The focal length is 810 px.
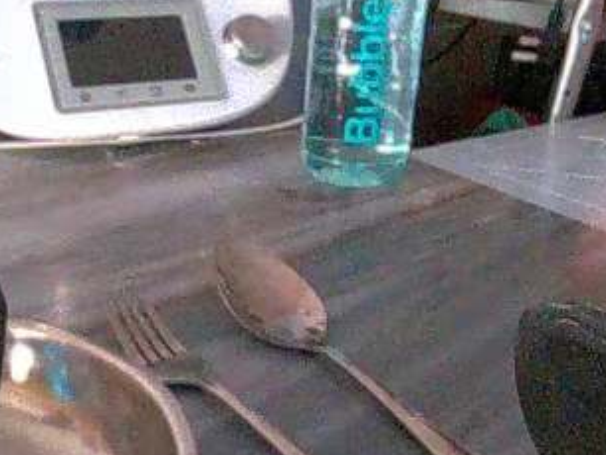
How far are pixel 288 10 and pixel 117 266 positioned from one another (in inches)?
12.23

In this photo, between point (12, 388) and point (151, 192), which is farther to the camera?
point (151, 192)

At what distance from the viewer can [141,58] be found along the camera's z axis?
557mm

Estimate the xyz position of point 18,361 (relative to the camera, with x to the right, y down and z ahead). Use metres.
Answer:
(-0.096, 0.045, 0.260)

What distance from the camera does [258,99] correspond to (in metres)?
0.588

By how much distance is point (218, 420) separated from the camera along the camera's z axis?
27.6 centimetres

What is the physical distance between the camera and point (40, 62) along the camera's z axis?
52.3cm

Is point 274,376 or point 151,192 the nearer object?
point 274,376

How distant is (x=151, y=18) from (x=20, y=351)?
36.6 centimetres

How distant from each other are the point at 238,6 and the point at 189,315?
33.6 centimetres

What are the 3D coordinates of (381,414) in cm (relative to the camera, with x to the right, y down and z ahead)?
(2.7, 6.7, 28.9)

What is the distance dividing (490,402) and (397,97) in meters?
0.245

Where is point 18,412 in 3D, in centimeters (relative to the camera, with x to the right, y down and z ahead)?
(-9.4, 6.1, 25.3)

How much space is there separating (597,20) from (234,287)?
1.598ft

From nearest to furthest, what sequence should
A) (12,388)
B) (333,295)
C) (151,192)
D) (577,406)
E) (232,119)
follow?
(577,406) → (12,388) → (333,295) → (151,192) → (232,119)

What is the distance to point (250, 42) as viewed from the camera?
59.5 centimetres

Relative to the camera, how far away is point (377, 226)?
45.9 centimetres

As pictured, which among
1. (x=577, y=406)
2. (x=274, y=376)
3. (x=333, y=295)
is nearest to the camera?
(x=577, y=406)

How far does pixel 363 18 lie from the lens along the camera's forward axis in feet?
1.562

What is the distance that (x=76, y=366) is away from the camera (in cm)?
25.7

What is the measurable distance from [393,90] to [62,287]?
24.0 centimetres

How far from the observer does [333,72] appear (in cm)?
49.3

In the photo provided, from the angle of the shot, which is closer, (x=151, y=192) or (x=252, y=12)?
(x=151, y=192)
